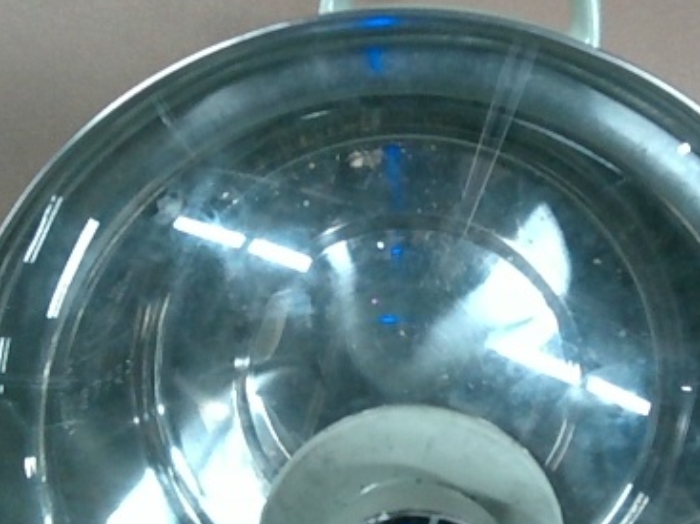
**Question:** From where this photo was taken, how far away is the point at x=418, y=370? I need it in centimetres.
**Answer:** 27.6

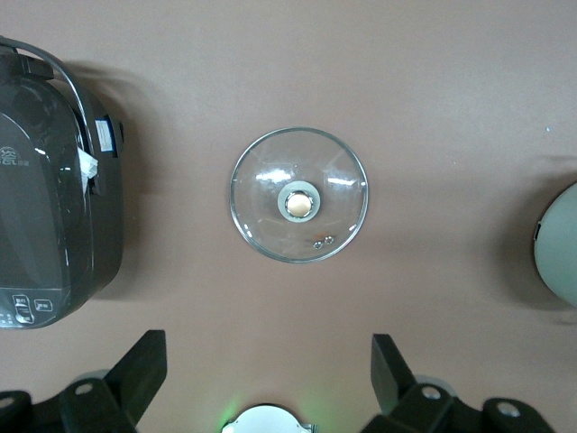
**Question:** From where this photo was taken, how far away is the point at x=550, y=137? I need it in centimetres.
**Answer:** 58.3

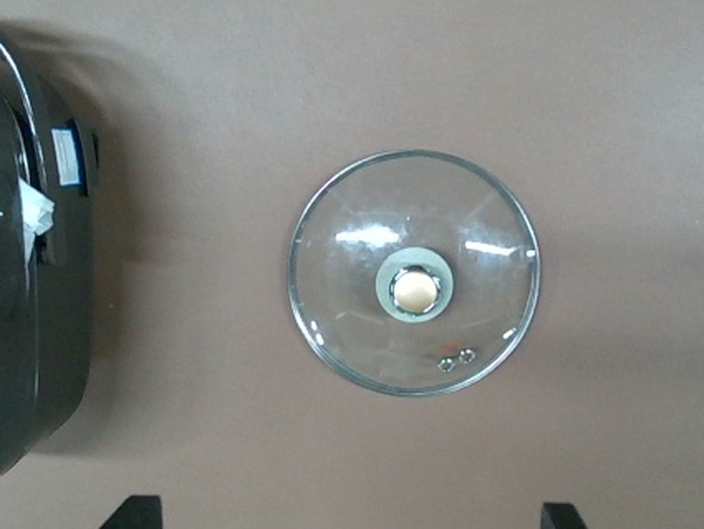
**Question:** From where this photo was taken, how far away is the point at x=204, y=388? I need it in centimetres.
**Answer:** 65.3

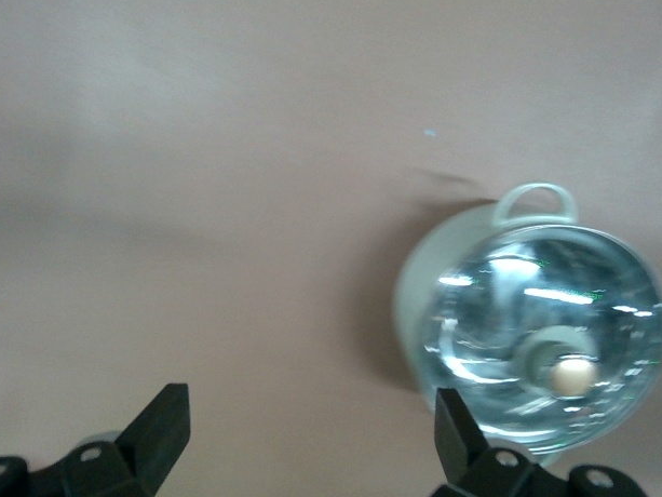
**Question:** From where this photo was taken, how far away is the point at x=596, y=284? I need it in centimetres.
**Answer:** 41.4

